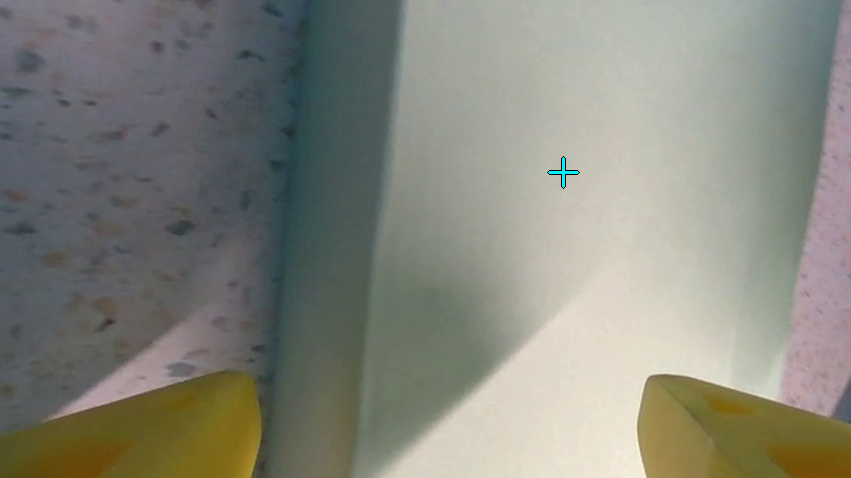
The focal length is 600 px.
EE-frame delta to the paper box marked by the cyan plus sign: 2.1 centimetres right, 2.4 centimetres up and 3.3 centimetres forward
